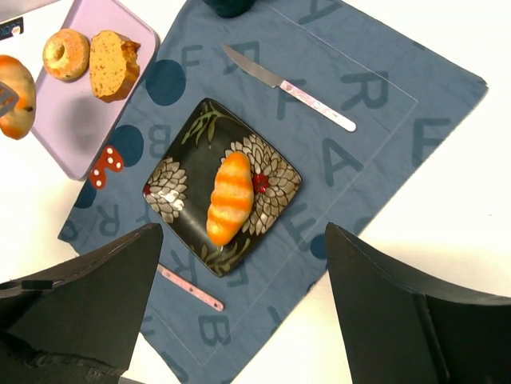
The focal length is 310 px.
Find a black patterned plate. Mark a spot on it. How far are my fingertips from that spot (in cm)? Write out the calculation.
Where the fingertips would meet: pixel (242, 231), depth ≈ 14.9 cm
Black patterned plate: pixel (178, 190), depth ≈ 48.1 cm
Forward = object depth - fingertip depth = 48.1 - 14.9 = 33.2 cm
Right of the fingertips ≈ -11.2 cm
Down from the fingertips ≈ -2.7 cm
Total distance = √(forward² + right² + down²) = √(33.2² + (-11.2)² + (-2.7)²) = 35.1 cm
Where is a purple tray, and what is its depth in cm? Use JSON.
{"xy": [73, 124], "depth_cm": 58.1}
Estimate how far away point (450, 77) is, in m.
0.346
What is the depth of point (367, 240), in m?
0.386
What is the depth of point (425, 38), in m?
0.356
